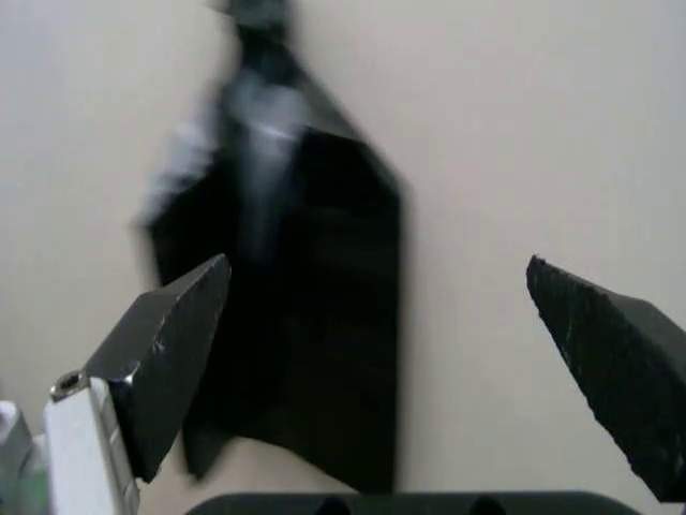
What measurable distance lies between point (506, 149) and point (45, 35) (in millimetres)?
580

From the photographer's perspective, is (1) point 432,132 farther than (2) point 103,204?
No

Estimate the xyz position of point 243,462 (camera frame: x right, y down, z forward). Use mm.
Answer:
(-130, 208, 479)

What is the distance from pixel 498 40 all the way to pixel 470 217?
12.1 cm

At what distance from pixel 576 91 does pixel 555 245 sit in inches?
3.99

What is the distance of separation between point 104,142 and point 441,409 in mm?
492

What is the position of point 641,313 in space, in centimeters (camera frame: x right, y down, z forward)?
(7.2, 0.9, 8.2)

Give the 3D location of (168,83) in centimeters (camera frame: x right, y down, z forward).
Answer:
(-20.3, -16.0, 41.5)

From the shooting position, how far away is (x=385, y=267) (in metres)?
0.317

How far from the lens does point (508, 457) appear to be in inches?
14.38

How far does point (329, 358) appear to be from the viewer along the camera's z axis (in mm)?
358

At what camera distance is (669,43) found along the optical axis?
273 millimetres

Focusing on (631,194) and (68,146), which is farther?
(68,146)

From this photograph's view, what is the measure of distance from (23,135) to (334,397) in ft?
1.743

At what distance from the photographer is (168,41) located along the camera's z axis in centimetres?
40.6

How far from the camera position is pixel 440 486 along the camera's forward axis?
0.398 metres

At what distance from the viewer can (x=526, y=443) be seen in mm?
357

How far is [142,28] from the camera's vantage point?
41.4cm

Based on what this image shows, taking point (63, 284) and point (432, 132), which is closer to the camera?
point (432, 132)

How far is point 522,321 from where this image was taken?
340 millimetres

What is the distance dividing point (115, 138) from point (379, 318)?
0.388 m
